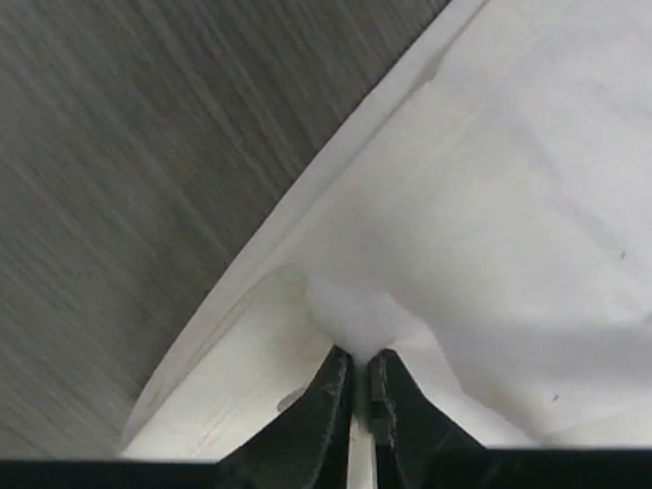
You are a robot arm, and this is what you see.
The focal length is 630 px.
Q: Quick one: depth of the spot at (270, 381)?
A: 0.222 m.
Q: When you look at this picture and think about how far things are from the camera, which would you say is nearer, the spot at (16, 405) or the spot at (432, 432)?
A: The closer one is the spot at (432, 432).
Q: the camera and the spot at (282, 256) less than 0.47 m apart?
A: yes
Q: Where along the depth axis is the spot at (430, 31), counting from the camera?
A: 0.196 m.
Q: Depth of the spot at (336, 165) from the viewer?
A: Its depth is about 0.207 m.
Q: Estimate the distance that separates the spot at (16, 405) and the spot at (432, 432).
A: Close to 0.179 m.
Q: Distance of the spot at (430, 31) relative to the spot at (77, 194)?
A: I'd say 0.119 m.
